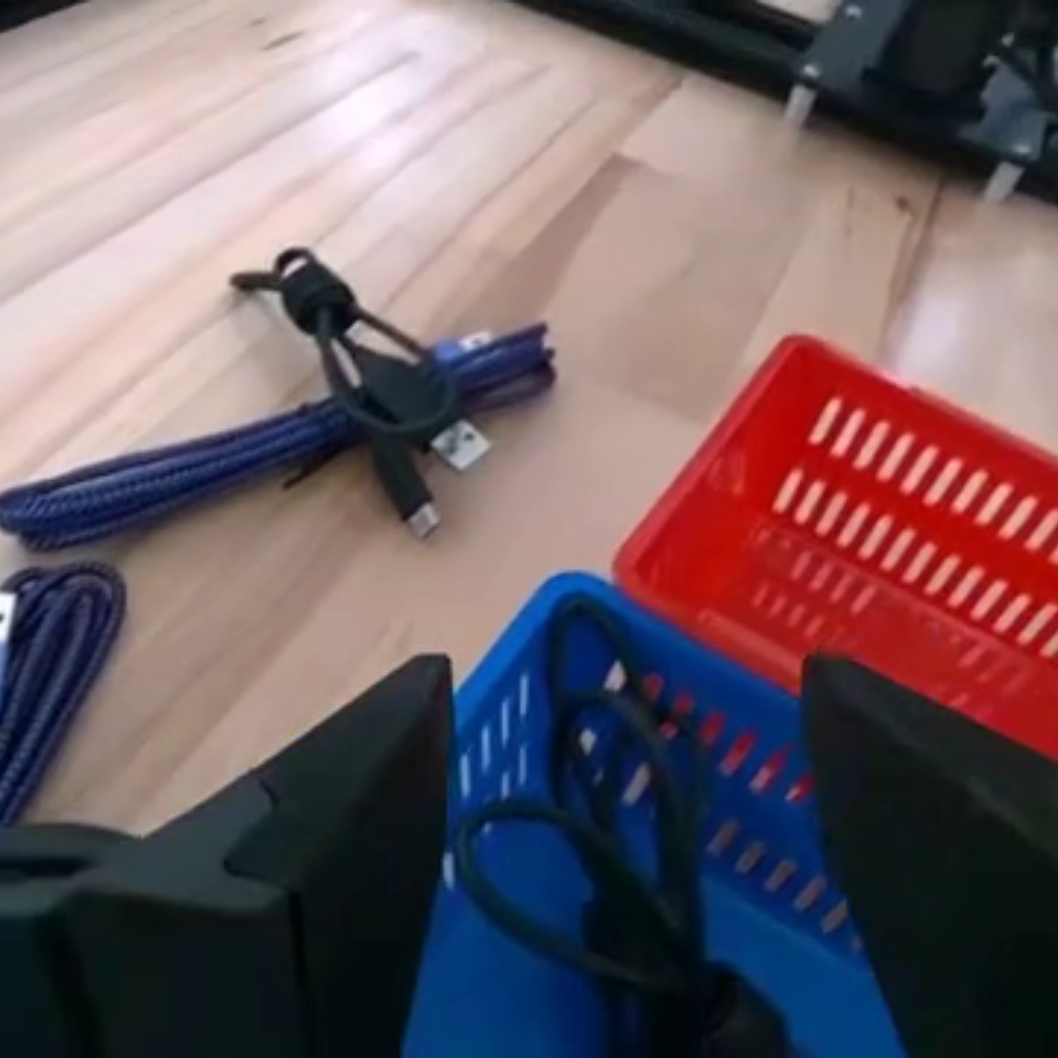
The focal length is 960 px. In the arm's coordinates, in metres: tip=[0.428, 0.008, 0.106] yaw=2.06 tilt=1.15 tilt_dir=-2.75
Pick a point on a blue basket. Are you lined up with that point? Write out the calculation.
Blue basket: at (504, 1003)
Spot straight below the gripper: (485, 1025)
Error right in the image ≈ 0.003 m
Error up in the image ≈ 0.004 m
Image right, in the arm's axes = (cos(yaw), sin(yaw)) = (cos(2.06), sin(2.06)) = (-0.470, 0.883)
Image up, in the arm's axes = (-sin(yaw), cos(yaw)) = (-0.883, -0.470)
Move = error right * image right + error up * image up = 0.003 * (-0.470, 0.883) + 0.004 * (-0.883, -0.470) = (-0.005, 0.001) m
Target = tip + move = (0.428, 0.008) + (-0.005, 0.001) = (0.423, 0.009) m
Length of the move = sqrt((-0.005)^2 + 0.001^2) = 0.005 m
Lined up (within 0.02 m)? 0.005 < 0.02, so yes
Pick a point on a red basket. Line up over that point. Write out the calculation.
Red basket: at (865, 530)
Spot straight below the gripper: (485, 1025)
Error right in the image ≈ 0.099 m
Error up in the image ≈ 0.130 m
Image right, in the arm's axes = (cos(yaw), sin(yaw)) = (cos(2.06), sin(2.06)) = (-0.470, 0.883)
Image up, in the arm's axes = (-sin(yaw), cos(yaw)) = (-0.883, -0.470)
Move = error right * image right + error up * image up = 0.099 * (-0.470, 0.883) + 0.130 * (-0.883, -0.470) = (-0.161, 0.026) m
Target = tip + move = (0.428, 0.008) + (-0.161, 0.026) = (0.267, 0.034) m
Length of the move = sqrt((-0.161)^2 + 0.026^2) = 0.163 m
Lined up to begin with (within 0.02 m)? 0.163 >= 0.02, so no
